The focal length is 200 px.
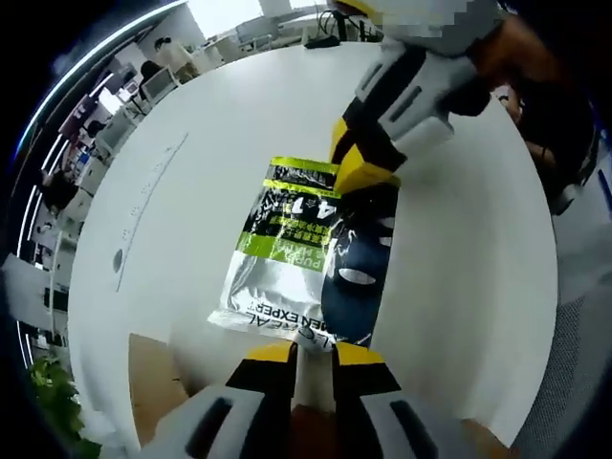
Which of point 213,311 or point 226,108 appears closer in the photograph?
point 213,311

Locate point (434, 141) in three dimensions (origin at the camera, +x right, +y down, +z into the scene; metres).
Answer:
(0.058, -0.054, 0.076)

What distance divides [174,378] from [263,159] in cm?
21.5

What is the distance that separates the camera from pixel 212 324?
14.9cm

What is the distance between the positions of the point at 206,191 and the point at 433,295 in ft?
0.799

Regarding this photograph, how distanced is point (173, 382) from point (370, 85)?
23.5cm

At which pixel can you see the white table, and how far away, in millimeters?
(191, 191), 205 millimeters

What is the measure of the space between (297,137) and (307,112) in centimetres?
5.2

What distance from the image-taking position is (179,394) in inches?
2.98

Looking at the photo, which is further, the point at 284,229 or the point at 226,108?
the point at 226,108

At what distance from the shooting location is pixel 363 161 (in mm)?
110

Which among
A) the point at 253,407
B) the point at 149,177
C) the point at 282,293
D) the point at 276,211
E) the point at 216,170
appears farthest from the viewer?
the point at 149,177

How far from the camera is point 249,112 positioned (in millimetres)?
239

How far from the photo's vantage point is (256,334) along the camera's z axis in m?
0.138

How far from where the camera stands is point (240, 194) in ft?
0.607

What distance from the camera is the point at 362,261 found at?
0.142m

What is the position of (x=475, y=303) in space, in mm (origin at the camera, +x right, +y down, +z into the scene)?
(124, 42, 116)

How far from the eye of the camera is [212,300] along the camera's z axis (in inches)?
6.15
